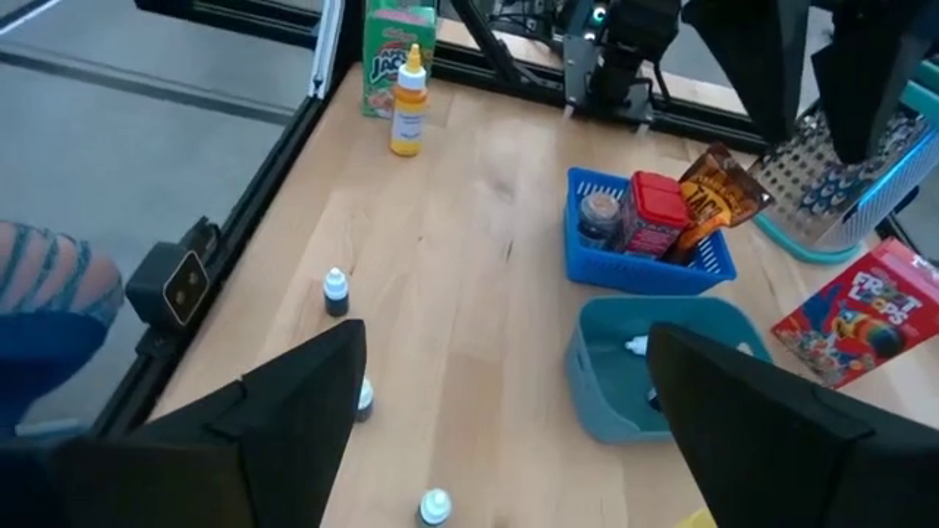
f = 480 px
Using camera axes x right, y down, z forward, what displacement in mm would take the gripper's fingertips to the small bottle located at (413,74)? -63, -203, 358
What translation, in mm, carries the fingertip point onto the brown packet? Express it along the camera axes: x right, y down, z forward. 228, -78, 328
